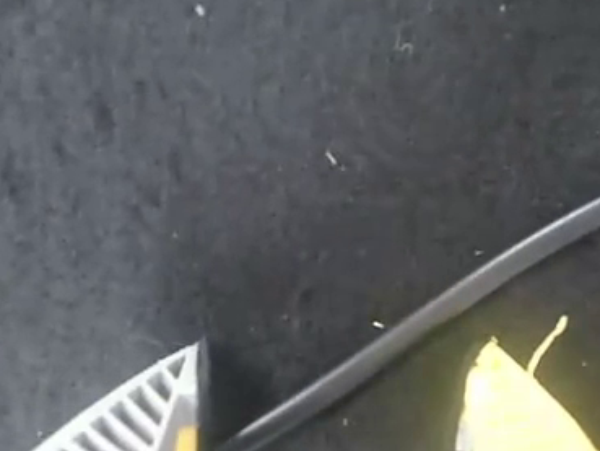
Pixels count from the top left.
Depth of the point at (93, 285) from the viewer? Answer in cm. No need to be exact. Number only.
12
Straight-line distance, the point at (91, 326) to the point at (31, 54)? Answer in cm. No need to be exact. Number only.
4
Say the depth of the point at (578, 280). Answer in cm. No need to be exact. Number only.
12
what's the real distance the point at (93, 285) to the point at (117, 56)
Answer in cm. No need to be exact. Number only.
4
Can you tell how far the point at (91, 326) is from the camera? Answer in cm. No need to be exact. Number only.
12
